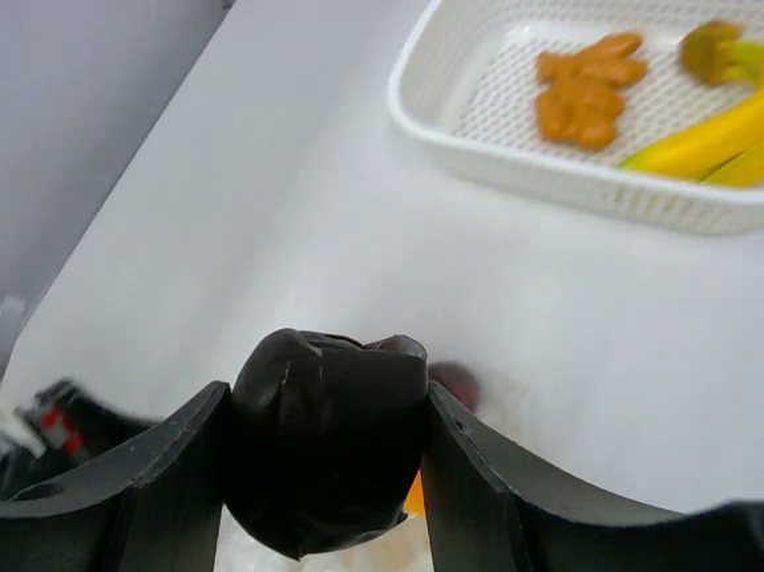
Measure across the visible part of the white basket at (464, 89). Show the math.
Physical size ~ 26.9 cm
Edges: (393, 116), (703, 116)
Size in the image = 703 - 393 = 310 px
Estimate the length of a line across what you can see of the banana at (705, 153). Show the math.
Physical size ~ 3.6 cm
Edges: (691, 127), (714, 170)
Size in the image = sqrt((714 - 691)**2 + (170 - 127)**2) = 49 px
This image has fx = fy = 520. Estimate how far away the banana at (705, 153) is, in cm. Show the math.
Distance from the camera = focal length * physical size / size in the image = 520 * 3.6 / 49 = 38.2 cm
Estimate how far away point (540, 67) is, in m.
0.51
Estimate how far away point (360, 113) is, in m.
0.59
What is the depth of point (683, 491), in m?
0.35
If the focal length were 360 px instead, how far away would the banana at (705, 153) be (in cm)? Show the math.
Distance from the camera = focal length * physical size / size in the image = 360 * 3.6 / 49 = 26.4 cm
